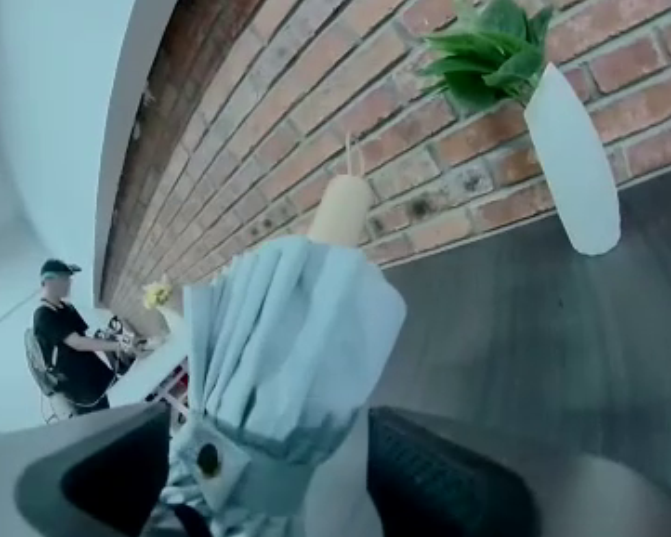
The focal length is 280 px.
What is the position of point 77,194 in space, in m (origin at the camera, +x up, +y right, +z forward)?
(0.329, -1.059, 0.834)

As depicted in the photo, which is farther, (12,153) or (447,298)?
(12,153)

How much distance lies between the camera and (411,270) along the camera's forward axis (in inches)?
21.14

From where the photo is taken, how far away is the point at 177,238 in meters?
0.930

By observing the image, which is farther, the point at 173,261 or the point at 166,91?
the point at 173,261

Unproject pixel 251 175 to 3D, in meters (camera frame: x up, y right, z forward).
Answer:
(0.217, -0.186, 0.607)

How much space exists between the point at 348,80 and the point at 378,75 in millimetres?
49

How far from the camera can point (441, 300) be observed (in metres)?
0.416

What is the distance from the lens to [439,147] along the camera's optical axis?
423 mm

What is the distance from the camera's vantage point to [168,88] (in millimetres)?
532

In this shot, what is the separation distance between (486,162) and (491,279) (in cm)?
17.3

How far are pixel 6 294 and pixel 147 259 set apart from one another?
3.409 m

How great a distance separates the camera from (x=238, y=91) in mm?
486

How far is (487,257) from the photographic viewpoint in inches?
16.83

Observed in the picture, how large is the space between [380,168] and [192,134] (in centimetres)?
47.1

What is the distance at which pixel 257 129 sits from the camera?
52.6 cm

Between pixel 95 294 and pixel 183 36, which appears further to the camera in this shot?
pixel 95 294

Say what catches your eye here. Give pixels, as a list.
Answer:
- umbrella [281,363]
- person [62,333]
